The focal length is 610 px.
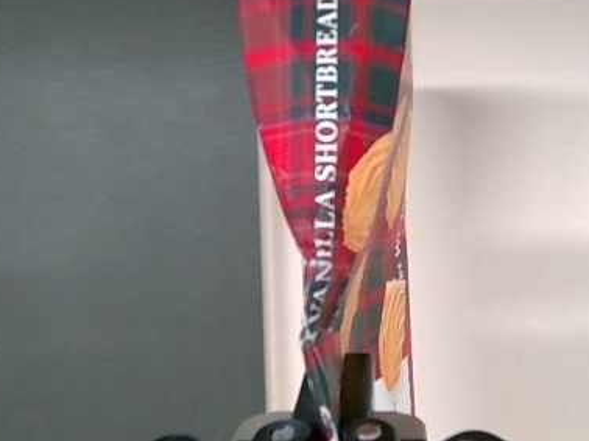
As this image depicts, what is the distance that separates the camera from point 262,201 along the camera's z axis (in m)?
0.338

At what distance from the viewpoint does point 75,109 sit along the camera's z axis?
34.9 cm

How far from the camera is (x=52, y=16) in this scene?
1.138 feet

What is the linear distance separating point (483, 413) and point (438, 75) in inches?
7.33

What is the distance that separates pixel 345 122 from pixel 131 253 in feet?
0.799

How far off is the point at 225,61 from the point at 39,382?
20.6 centimetres

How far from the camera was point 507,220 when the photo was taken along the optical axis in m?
0.316

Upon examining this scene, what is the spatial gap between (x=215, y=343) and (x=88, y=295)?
7.6cm

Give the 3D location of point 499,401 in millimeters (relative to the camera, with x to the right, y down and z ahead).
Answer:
(112, 99, 323)

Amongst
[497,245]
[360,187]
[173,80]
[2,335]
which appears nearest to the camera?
[360,187]

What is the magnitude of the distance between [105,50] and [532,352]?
287 mm

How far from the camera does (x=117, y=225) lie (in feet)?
1.148

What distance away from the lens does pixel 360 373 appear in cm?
14.4

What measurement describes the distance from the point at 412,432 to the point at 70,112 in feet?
0.937

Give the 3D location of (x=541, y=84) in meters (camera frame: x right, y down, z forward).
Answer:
(0.133, -0.073, 0.308)

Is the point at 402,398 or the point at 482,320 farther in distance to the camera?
the point at 482,320

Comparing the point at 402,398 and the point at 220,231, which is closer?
the point at 402,398

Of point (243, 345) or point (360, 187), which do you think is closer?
point (360, 187)

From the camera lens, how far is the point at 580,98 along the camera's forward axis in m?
0.306

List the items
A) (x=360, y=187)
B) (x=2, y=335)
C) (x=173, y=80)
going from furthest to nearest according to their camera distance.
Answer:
(x=2, y=335) > (x=173, y=80) > (x=360, y=187)

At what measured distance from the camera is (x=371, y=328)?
0.506 feet

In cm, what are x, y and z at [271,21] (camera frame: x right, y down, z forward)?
(-0.5, -4.4, 13.3)

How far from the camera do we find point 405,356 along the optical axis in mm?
183
